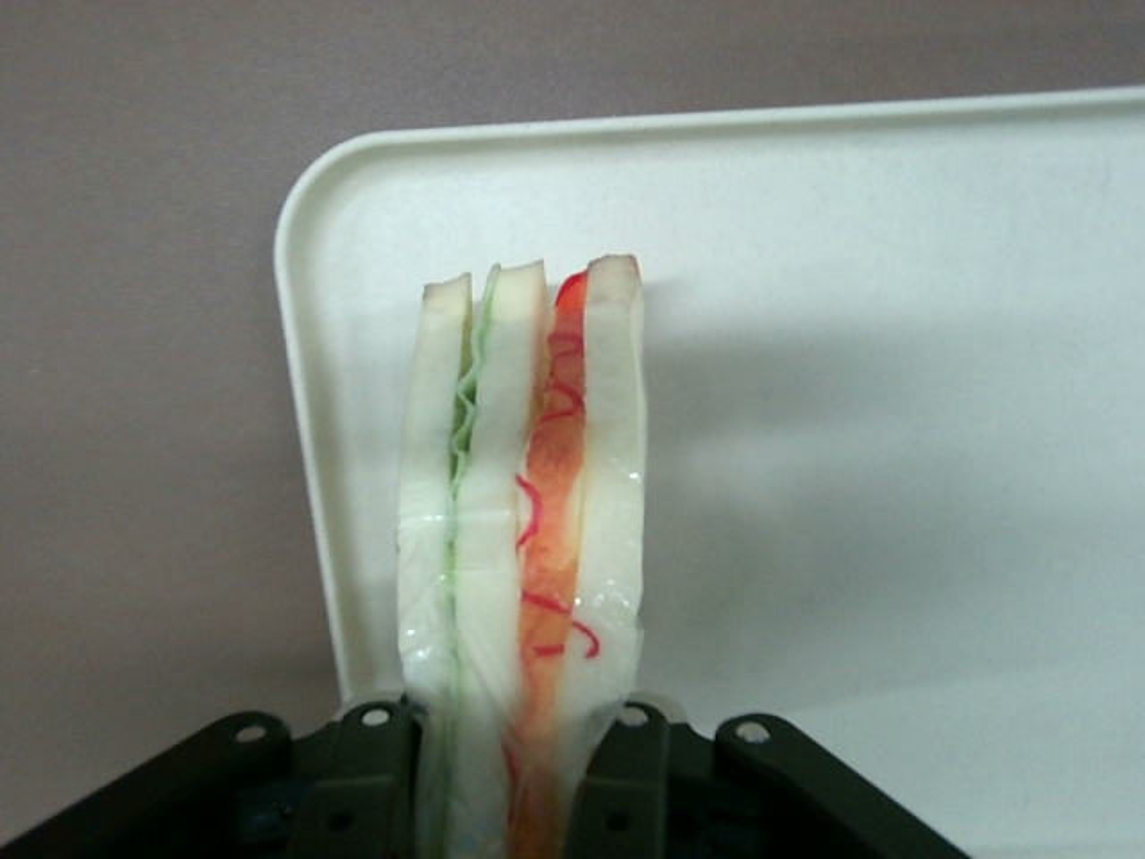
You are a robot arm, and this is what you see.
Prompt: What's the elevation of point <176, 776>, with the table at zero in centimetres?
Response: Around 12.3 centimetres.

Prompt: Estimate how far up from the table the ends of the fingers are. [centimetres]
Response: Around 5.8 centimetres.

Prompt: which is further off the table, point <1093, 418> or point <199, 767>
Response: Point <199, 767>.

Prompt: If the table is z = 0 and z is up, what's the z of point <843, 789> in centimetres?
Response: Around 12.5 centimetres.

